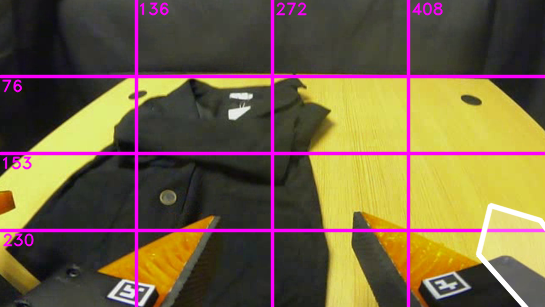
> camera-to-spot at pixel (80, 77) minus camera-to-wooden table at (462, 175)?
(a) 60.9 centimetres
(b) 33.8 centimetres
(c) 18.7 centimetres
(a) 60.9 centimetres
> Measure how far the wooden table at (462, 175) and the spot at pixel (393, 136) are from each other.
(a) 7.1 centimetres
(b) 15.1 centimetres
(b) 15.1 centimetres
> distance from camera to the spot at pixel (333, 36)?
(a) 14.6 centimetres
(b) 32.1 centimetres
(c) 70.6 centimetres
(c) 70.6 centimetres
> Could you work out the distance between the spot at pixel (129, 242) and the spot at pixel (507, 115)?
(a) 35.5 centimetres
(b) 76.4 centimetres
(b) 76.4 centimetres
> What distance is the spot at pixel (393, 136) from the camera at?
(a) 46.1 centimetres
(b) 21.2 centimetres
(a) 46.1 centimetres
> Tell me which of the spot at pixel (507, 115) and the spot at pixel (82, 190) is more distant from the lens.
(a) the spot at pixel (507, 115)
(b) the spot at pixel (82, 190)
(a) the spot at pixel (507, 115)
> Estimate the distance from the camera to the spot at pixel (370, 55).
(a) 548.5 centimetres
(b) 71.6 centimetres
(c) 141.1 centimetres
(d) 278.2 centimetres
(b) 71.6 centimetres
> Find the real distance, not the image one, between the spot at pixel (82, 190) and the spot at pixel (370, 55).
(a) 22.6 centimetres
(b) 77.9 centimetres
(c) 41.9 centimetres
(b) 77.9 centimetres
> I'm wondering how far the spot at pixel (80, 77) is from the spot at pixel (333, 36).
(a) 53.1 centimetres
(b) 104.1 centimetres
(b) 104.1 centimetres
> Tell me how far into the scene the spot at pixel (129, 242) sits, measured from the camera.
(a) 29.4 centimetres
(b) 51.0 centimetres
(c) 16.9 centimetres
(a) 29.4 centimetres
